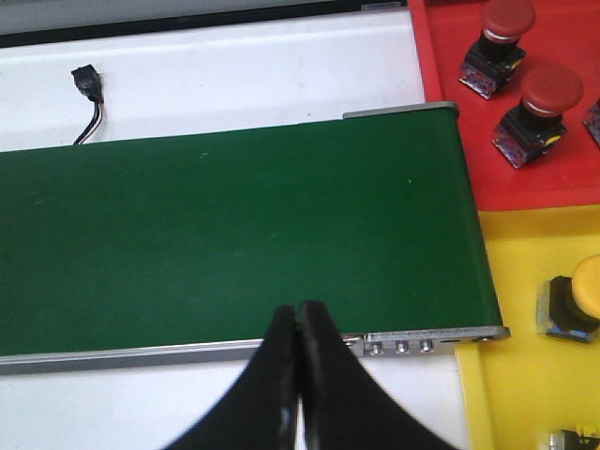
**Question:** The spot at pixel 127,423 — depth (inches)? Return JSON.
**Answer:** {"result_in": 12.7}

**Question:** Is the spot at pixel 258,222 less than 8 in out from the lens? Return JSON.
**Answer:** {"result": false}

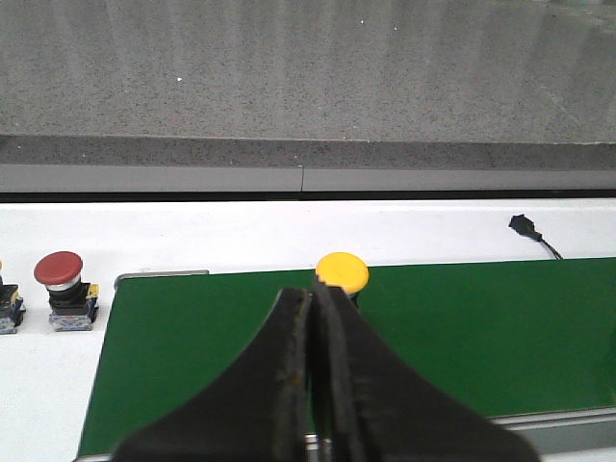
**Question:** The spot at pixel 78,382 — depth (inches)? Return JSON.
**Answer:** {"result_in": 16.1}

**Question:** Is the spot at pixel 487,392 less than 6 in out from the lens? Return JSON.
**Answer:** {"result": false}

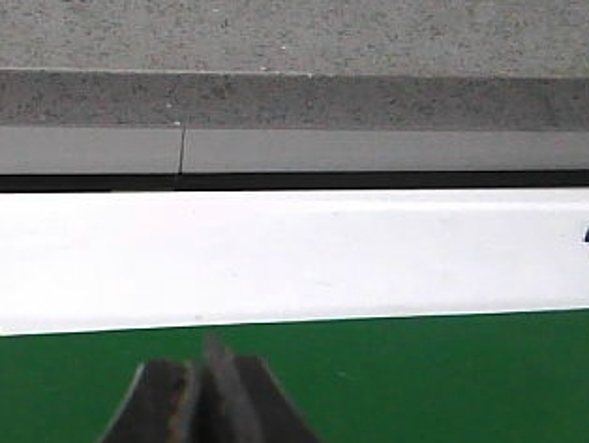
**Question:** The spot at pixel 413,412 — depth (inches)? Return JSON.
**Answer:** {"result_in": 16.3}

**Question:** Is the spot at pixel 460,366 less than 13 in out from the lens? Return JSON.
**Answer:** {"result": false}

